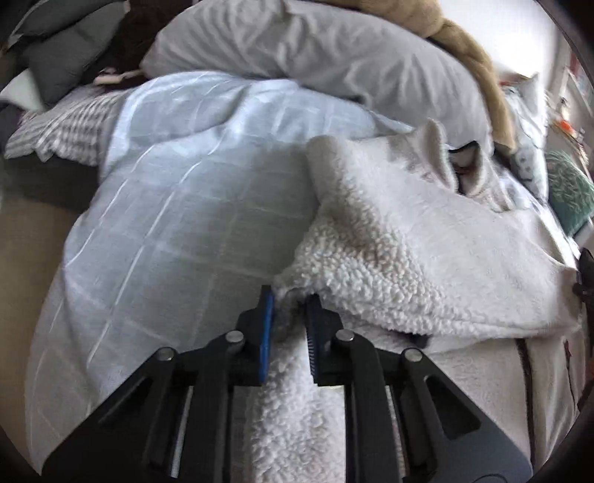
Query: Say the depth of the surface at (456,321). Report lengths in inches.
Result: 4.1
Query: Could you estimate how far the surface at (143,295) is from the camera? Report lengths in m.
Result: 0.140
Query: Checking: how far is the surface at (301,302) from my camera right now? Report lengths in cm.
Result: 10.7
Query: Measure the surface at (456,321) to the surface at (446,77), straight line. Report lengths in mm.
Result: 476
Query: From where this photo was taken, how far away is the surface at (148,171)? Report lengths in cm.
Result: 21.6
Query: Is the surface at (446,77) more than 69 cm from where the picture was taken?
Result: no
